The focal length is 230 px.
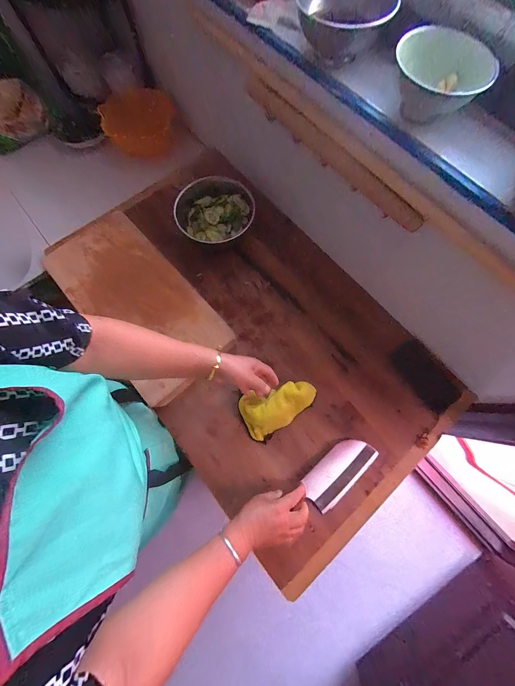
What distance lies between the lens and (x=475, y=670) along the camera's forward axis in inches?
31.21

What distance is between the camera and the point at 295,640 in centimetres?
105.7

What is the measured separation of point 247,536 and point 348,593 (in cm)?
114.0

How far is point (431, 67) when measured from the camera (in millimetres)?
344

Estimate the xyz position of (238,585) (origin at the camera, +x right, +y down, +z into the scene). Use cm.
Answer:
(-10.2, 132.2, 127.6)

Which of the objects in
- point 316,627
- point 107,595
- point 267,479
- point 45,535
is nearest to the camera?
point 45,535

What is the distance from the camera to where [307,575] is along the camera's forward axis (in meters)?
0.46

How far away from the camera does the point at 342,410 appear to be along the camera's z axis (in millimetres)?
542

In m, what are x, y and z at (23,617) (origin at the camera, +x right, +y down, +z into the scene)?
(-0.137, 0.161, 0.137)

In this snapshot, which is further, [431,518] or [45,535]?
[431,518]

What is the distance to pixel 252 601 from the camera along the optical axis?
1216mm

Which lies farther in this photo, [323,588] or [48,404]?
[323,588]

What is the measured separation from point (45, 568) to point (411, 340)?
70.5cm

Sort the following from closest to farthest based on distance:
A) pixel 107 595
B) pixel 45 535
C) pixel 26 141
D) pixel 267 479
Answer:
pixel 45 535, pixel 107 595, pixel 267 479, pixel 26 141

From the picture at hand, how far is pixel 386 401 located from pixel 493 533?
1.26 meters

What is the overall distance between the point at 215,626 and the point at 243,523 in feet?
4.91

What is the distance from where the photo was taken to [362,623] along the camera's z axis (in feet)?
3.32

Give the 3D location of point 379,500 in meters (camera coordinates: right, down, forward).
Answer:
(0.255, 0.330, 0.490)

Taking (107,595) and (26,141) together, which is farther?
(26,141)

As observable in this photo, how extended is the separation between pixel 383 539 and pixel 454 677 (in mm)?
388

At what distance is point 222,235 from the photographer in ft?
2.03

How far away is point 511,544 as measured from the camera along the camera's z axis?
1067 mm

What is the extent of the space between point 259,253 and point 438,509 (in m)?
1.48
